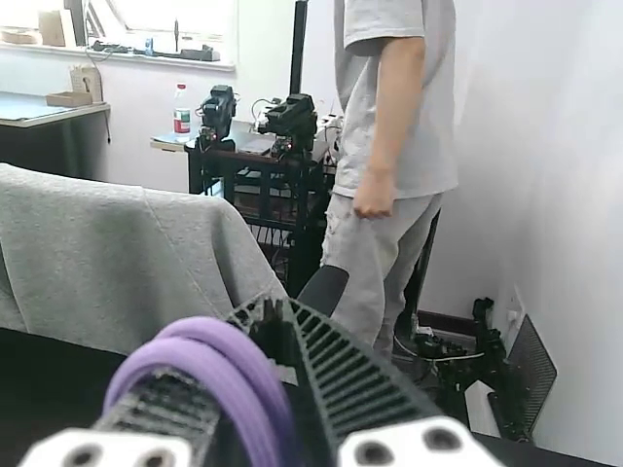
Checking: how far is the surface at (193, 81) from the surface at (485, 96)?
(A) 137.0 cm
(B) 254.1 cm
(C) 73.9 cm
A
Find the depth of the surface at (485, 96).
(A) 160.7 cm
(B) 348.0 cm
A
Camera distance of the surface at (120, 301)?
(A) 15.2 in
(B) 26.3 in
B
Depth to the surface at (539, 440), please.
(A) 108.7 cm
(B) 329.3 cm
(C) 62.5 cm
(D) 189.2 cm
A
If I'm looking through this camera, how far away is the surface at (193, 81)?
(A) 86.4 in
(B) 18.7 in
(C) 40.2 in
A
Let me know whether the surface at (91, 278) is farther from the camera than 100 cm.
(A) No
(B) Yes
A
